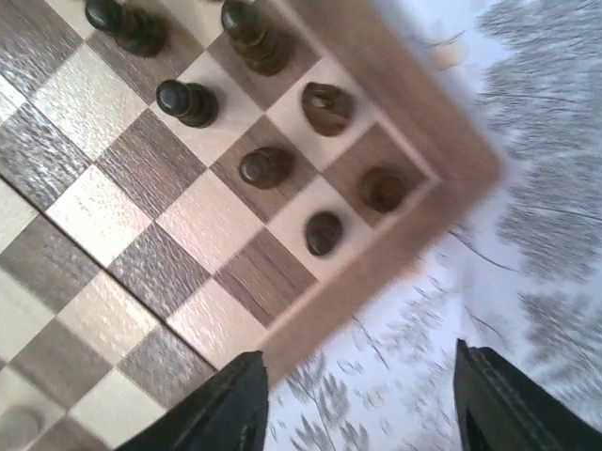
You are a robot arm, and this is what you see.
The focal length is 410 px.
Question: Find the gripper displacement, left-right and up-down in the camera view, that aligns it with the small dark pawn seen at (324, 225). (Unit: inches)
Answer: 0.7 inches to the left, 0.3 inches up

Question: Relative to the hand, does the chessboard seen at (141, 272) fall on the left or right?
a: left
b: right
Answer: a

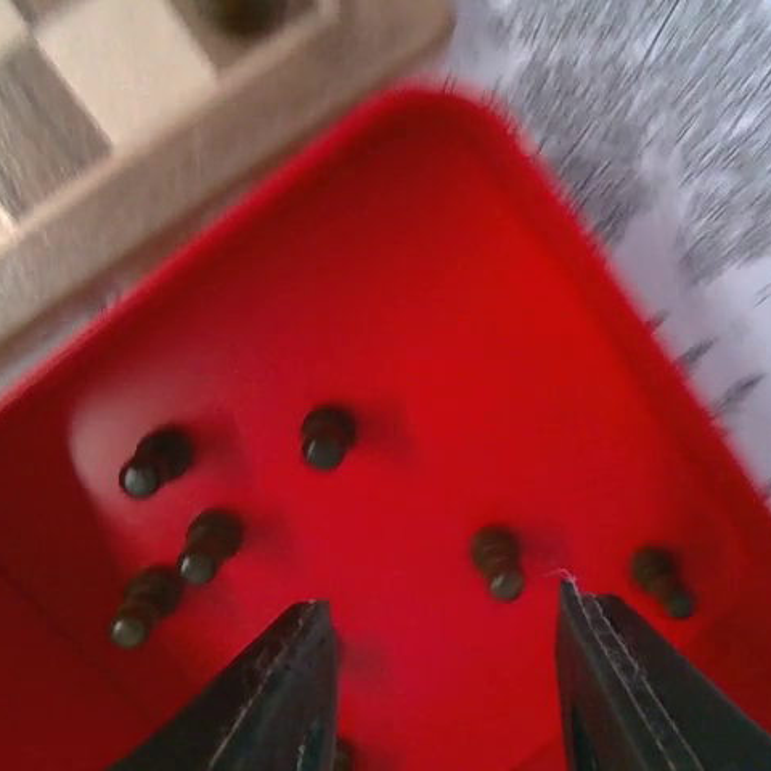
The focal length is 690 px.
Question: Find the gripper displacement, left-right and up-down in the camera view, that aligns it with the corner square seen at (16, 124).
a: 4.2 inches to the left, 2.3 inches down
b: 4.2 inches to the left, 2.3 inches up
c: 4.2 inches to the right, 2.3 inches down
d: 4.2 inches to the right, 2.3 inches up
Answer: b

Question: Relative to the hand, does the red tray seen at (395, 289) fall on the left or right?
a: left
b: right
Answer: a

